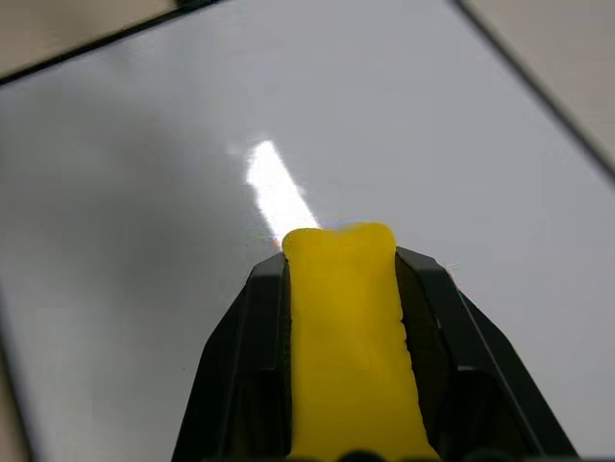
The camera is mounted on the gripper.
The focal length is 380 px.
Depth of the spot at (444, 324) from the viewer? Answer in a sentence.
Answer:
From the lens, the spot at (444, 324) is about 6.6 cm away.
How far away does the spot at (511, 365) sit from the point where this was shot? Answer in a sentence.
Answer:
From the lens, the spot at (511, 365) is about 6.3 cm away.
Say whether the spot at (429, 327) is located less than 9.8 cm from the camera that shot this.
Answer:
yes
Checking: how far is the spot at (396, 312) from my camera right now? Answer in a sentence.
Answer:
The spot at (396, 312) is at a depth of 8.5 cm.
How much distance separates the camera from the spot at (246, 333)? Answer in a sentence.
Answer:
The distance between the lens and the spot at (246, 333) is 6.7 cm.
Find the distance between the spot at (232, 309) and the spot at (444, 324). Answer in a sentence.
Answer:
The spot at (444, 324) lies at a distance from the spot at (232, 309) of about 4.0 cm.
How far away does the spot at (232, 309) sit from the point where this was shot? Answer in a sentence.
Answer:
From the viewpoint of this photo, the spot at (232, 309) is 7.5 cm away.
